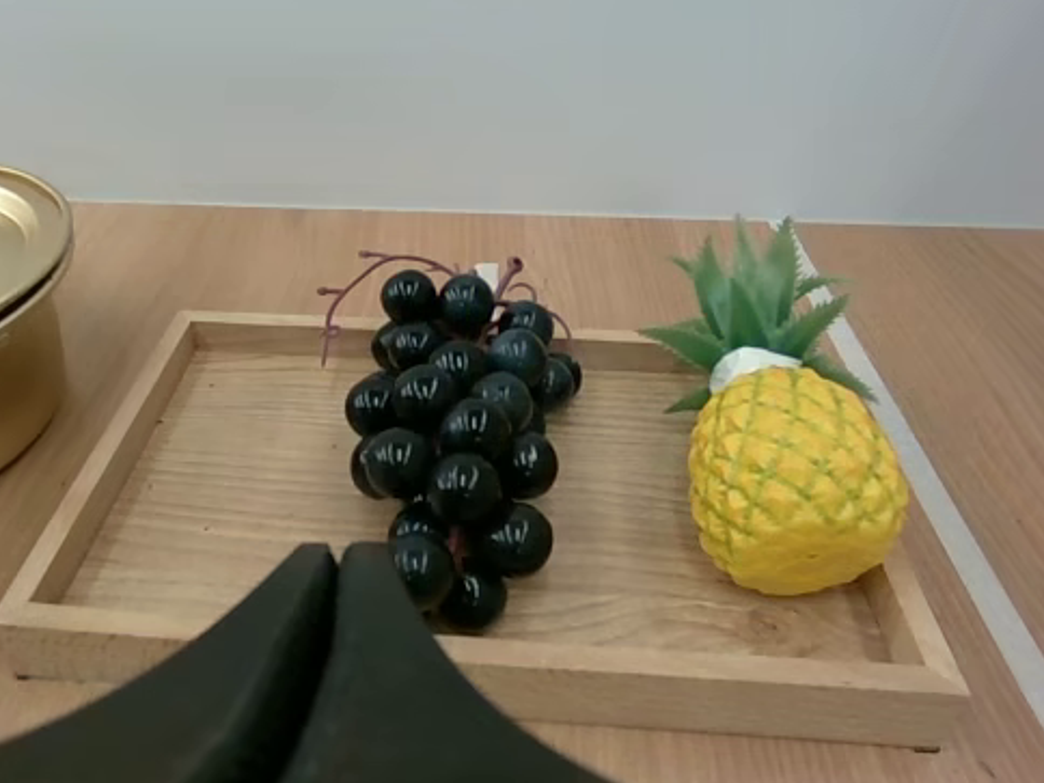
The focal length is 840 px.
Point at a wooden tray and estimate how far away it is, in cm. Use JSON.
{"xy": [218, 466], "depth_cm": 30.1}
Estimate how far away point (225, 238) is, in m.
0.459
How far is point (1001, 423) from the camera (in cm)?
33.0
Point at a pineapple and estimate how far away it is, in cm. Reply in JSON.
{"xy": [799, 486], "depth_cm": 22.1}
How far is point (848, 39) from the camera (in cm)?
41.3
